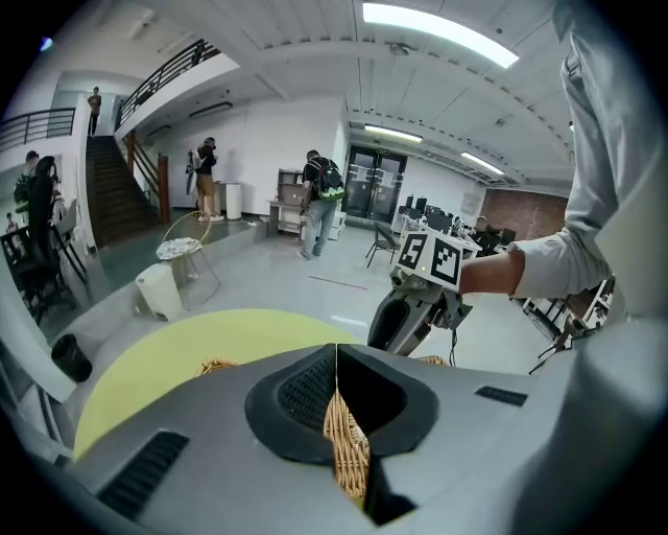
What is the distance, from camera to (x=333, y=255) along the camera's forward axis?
102.81 inches

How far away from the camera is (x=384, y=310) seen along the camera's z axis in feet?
0.827

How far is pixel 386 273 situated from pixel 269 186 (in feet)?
8.928

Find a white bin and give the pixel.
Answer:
(158, 291)

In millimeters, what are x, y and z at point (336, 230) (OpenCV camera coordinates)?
(50, -776, 3330)

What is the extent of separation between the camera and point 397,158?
3921 mm

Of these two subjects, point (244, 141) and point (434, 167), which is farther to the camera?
point (434, 167)

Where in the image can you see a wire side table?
(184,251)

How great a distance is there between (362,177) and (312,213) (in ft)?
10.623

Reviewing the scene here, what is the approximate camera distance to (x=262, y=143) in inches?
96.99

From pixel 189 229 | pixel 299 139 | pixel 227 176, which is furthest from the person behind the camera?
pixel 227 176

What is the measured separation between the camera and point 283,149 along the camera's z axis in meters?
2.492

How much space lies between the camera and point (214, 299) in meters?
1.285

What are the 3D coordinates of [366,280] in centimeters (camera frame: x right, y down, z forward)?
(43.2, 18.7, 206.0)

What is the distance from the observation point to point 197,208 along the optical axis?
281.9 centimetres

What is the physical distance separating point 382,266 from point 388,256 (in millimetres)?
597

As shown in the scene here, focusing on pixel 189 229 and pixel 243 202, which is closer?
pixel 189 229

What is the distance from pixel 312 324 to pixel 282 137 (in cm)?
339.8

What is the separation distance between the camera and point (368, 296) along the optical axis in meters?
1.761
